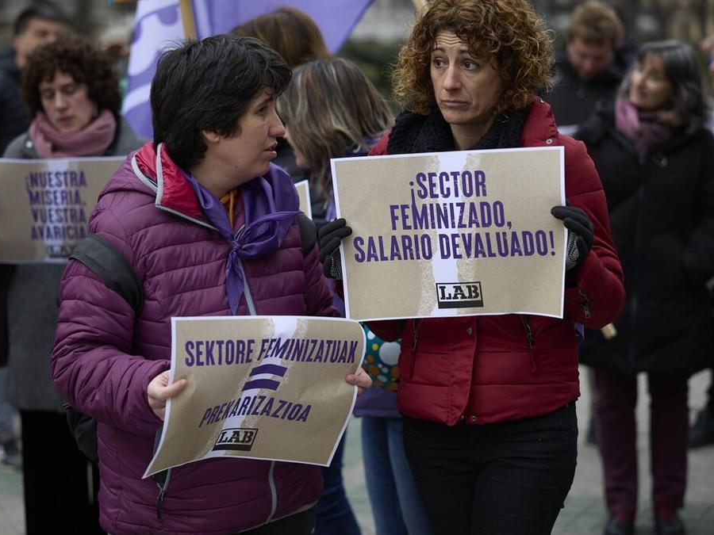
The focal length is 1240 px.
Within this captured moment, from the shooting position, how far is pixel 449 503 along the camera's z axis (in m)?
3.23

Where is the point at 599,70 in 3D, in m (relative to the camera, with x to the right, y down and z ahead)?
(1.37, -1.12, 7.03)

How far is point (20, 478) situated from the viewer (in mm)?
6511

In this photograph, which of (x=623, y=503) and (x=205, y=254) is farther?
(x=623, y=503)

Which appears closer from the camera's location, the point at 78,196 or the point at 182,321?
the point at 182,321

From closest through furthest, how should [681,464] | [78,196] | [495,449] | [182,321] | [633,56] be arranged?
1. [182,321]
2. [495,449]
3. [78,196]
4. [681,464]
5. [633,56]

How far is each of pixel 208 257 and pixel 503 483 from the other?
3.09ft

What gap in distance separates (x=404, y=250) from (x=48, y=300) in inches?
74.4

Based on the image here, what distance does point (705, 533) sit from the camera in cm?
541

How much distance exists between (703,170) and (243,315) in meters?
2.85

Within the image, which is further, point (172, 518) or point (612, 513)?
point (612, 513)

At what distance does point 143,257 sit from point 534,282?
3.11 ft

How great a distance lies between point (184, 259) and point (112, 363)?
0.30 meters

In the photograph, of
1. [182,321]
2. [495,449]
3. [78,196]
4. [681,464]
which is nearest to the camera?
[182,321]

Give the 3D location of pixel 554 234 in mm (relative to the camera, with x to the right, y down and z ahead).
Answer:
(479, -81, 2997)

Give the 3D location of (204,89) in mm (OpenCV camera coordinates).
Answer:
(-357, -417, 2886)

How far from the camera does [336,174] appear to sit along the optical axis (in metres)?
3.09

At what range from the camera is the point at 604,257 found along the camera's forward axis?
124 inches

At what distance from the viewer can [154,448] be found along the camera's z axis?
2.94m

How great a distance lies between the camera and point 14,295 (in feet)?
15.0

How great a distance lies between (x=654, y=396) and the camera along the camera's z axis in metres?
5.37

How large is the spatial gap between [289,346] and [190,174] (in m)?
0.51

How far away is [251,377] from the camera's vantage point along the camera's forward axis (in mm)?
2794
